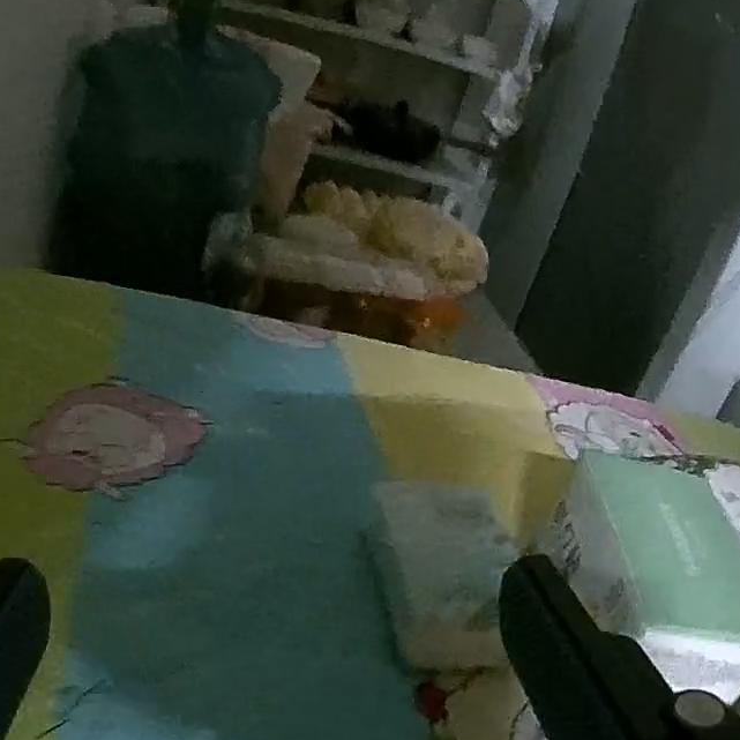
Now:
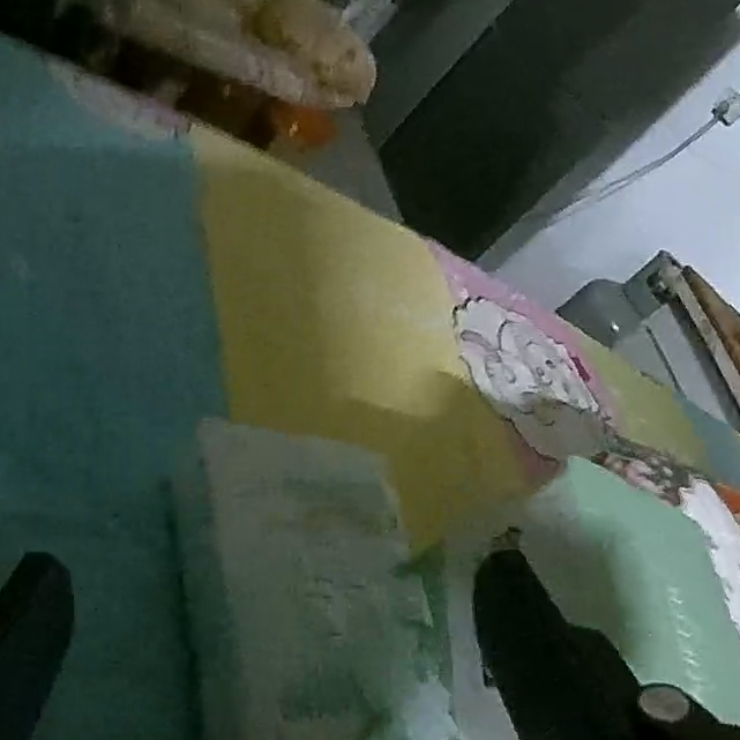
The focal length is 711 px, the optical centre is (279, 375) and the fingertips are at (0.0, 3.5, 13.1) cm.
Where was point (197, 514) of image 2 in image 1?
[378, 529]
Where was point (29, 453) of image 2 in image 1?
[279, 518]
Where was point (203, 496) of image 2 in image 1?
[380, 519]
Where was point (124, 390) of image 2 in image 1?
[326, 482]
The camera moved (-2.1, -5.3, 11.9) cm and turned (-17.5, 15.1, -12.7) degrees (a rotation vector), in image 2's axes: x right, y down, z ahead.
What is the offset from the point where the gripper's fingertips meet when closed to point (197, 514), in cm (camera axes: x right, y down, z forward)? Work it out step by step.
Same point in image 1: (378, 529)
Lens distortion: small
With the camera's turn undone = (378, 529) rotated by (17.5, -15.1, 12.7) degrees = (178, 307)
Parallax in y = 307 - 514 = -207 px
Pixels from centre = 307 - 375 = -68 px
Depth = (focal length × move down - pixels from centre × move ahead) / parallax = (711 × (-5.3) - (-68) × 11.9) / (-207) = (-3768.3 - (-809.2)) / (-207) = -2959.1 / (-207) = 14.3 cm
Right of the camera = (x - centre x) × depth / focal length = (197 - 279) × 14.3 / 711 = -1.6 cm
Down from the camera = (y - centre y) × depth / focal length = (514 - 375) × 14.3 / 711 = 2.8 cm
Offset = (right, down, depth) - fingertips = (-1.6, 2.8, 14.3) - (0.0, 3.5, 13.1) = (-1.6, -0.7, 1.2) cm
Between the fingers? maybe
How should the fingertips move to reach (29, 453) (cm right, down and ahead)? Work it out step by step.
Same point in image 1: (279, 518)
Lens distortion: small
With the camera's turn undone = (279, 518) rotated by (17.5, -15.1, 12.7) degrees = (80, 275)
Parallax in y = 275 - 453 = -178 px
Pixels from centre = 275 - 375 = -100 px
Depth = (focal length × move down - pixels from centre × move ahead) / parallax = (711 × (-5.3) - (-100) × 11.9) / (-178) = (-3768.3 - (-1190)) / (-178) = -2578.3 / (-178) = 14.5 cm
Right of the camera ≈ -5.4 cm
Down from the camera ≈ 1.7 cm
Offset = (right, down, depth) - fingertips = (-5.4, 1.7, 14.5) - (0.0, 3.5, 13.1) = (-5.4, -1.8, 1.4) cm
Between the fingers? no
